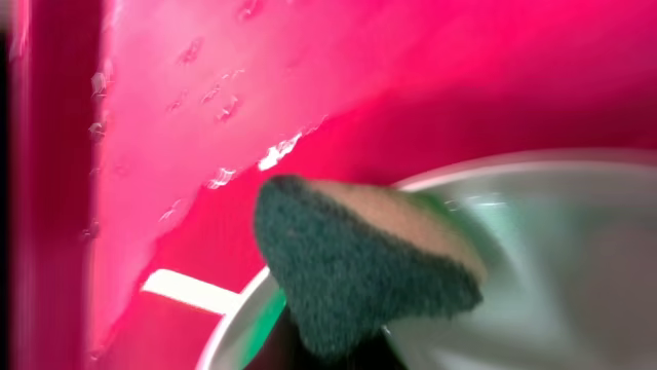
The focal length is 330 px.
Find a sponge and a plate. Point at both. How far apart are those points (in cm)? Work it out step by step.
Sponge: pixel (373, 261), depth ~ 6.7 cm
Plate: pixel (559, 206), depth ~ 8.3 cm
Gap across the image ~ 5.0 cm
Depth gap = 8.3 - 6.7 = 1.6 cm
Straight-line distance = sqrt(gap across the image**2 + depth gap**2) = sqrt(5.0**2 + 1.6**2) = 5.2 cm
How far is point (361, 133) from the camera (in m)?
0.093
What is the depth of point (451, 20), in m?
0.085
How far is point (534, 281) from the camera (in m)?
0.087
